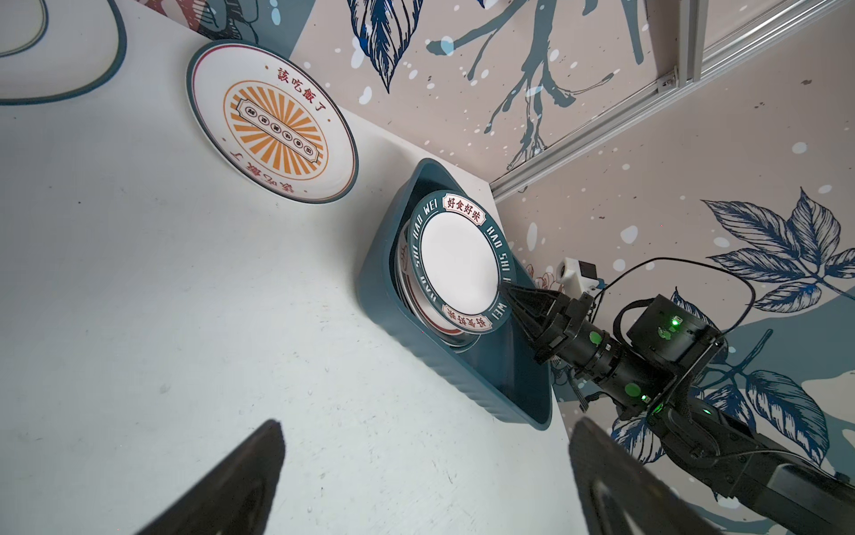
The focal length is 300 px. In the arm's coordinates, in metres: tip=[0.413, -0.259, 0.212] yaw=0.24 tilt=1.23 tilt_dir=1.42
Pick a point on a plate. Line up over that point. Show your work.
Plate: pixel (271, 121)
Spot straight below the gripper: (213, 460)
Offset right in the picture: about -0.048 m (as if seen from straight overhead; perspective puts the point's pixel right of the landing spot)
Offset up in the picture: about 0.290 m
Picture right, in the arm's axes = (cos(yaw), sin(yaw)) = (cos(0.24), sin(0.24)) = (0.971, 0.238)
Picture up, in the arm's axes = (-sin(yaw), cos(yaw)) = (-0.238, 0.971)
Move = offset right * picture right + offset up * picture up = -0.048 * (0.971, 0.238) + 0.290 * (-0.238, 0.971) = (-0.116, 0.270) m
New position = tip + move = (0.413, -0.259) + (-0.116, 0.270) = (0.297, 0.011) m
Distance to move = sqrt((-0.116)^2 + 0.270^2) = 0.294 m
Lined up to begin with (within 0.02 m)? 0.294 >= 0.02, so no
